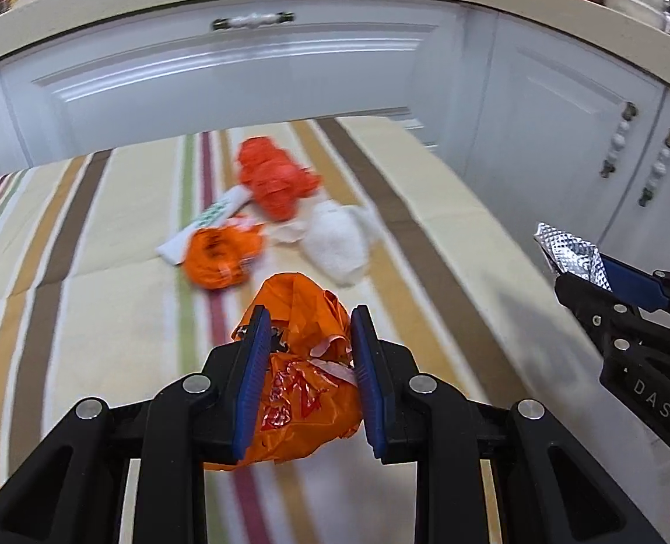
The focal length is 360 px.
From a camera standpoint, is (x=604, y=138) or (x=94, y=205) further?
(x=604, y=138)

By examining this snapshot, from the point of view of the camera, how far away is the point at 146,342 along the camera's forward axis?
198 mm

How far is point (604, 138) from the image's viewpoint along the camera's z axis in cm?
38.7

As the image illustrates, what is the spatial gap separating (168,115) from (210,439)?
51.7cm

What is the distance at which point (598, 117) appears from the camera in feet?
1.257

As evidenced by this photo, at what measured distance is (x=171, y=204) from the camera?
290 millimetres

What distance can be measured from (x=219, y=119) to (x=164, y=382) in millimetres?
436

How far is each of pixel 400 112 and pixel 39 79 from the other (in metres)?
0.624

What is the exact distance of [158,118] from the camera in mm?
449

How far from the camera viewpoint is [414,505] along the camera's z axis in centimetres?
14.5

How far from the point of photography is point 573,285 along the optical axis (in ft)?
0.507

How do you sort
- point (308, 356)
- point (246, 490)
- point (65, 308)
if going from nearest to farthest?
1. point (308, 356)
2. point (246, 490)
3. point (65, 308)

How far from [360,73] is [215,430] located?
59.4 cm

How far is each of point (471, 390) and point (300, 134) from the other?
32.1cm

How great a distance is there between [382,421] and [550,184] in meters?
0.595

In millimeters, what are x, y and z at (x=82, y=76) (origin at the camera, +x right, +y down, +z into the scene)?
(-349, -261, 351)

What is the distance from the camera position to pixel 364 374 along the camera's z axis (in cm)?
9.4

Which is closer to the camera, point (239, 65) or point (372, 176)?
point (372, 176)

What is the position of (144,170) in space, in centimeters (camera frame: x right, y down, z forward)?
(-19.8, -10.1, 32.6)

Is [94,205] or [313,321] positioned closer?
[313,321]

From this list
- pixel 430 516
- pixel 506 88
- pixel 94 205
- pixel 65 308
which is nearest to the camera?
pixel 430 516

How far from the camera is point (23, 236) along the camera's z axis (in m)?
0.250

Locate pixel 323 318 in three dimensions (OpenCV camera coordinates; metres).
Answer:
(-0.004, 0.016, 0.125)
